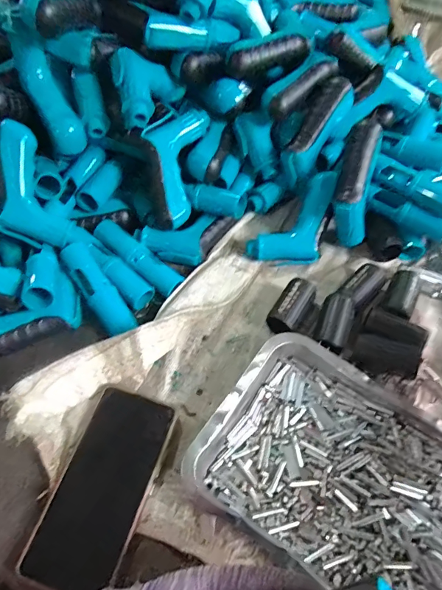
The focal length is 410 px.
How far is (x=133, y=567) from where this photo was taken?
1.066ft

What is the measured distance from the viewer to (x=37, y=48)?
444mm

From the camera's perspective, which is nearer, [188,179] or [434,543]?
[434,543]

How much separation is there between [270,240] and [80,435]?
0.290 meters

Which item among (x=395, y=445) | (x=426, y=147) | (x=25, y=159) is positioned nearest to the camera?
(x=395, y=445)

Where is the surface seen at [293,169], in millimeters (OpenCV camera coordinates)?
(88, -152, 504)

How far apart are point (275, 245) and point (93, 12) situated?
1.091 feet

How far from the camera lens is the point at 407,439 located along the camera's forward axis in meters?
0.371

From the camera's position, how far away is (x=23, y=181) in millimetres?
431

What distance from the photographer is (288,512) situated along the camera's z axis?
348 millimetres

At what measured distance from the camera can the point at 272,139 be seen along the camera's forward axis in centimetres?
52.0

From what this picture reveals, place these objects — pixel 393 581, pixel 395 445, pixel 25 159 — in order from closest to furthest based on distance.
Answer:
pixel 393 581 < pixel 395 445 < pixel 25 159

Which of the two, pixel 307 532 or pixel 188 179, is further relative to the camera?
pixel 188 179

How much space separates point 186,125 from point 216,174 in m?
0.066

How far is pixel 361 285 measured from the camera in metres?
0.460

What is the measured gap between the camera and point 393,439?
0.372 meters

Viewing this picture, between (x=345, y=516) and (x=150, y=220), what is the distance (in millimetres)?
372

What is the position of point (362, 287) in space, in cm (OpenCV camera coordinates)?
(15.8, -0.8, 46.1)

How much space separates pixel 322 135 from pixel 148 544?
0.458m

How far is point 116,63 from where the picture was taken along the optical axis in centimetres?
45.6

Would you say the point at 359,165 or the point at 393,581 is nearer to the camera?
the point at 393,581

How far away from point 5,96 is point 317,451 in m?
0.485

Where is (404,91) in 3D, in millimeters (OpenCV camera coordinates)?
(227, -250, 511)
